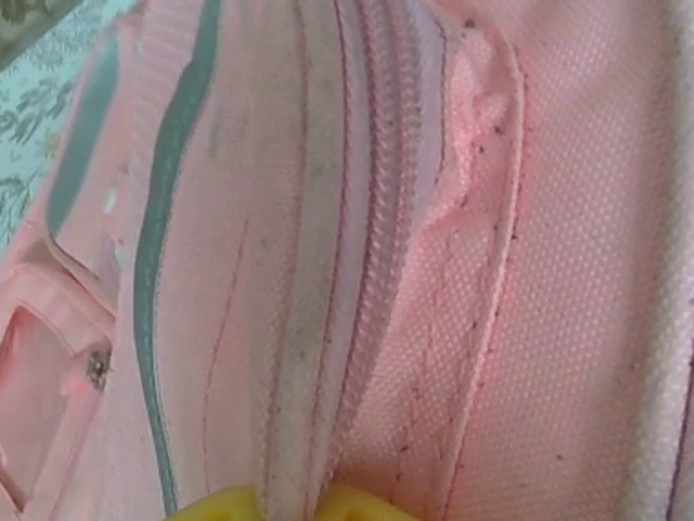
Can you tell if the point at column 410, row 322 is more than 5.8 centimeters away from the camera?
yes

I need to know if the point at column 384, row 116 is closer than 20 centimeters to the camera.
yes

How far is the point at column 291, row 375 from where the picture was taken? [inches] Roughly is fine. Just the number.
3

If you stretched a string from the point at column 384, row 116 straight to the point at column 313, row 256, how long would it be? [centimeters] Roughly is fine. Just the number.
2

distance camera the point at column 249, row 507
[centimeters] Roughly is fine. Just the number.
8

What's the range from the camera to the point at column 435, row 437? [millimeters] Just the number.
92

